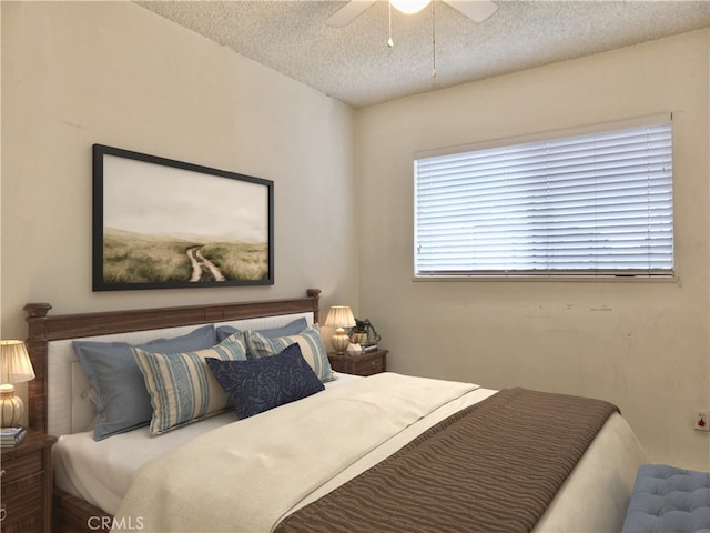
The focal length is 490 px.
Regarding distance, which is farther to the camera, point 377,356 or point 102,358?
point 377,356

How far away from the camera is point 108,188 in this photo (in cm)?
255

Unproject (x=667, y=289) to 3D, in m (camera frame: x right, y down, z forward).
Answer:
(1.99, 0.14, 3.12)

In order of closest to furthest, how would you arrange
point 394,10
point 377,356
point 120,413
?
point 120,413, point 394,10, point 377,356

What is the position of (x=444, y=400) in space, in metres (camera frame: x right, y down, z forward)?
(0.46, 0.69, 2.52)

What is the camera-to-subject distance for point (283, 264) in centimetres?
367

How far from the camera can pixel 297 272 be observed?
3801mm

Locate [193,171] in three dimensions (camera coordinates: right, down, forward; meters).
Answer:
(-0.98, -0.58, 2.99)

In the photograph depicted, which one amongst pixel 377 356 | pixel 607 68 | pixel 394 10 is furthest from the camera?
pixel 377 356

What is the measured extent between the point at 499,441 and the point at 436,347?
2096 millimetres

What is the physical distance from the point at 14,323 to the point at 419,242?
2.90 meters

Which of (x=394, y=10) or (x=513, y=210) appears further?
(x=513, y=210)

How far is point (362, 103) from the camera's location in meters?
4.32

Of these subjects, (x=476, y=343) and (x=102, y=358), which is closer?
(x=102, y=358)

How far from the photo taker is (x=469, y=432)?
2.01 m

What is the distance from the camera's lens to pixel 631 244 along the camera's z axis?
10.6 ft

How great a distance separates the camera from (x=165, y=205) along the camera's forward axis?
283 centimetres

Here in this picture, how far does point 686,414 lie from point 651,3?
96.3 inches

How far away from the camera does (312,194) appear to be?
3943mm

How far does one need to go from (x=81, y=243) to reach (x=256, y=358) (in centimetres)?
107

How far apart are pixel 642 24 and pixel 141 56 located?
2951mm

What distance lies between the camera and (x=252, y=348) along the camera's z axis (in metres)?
2.78

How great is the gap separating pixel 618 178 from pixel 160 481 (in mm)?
3205
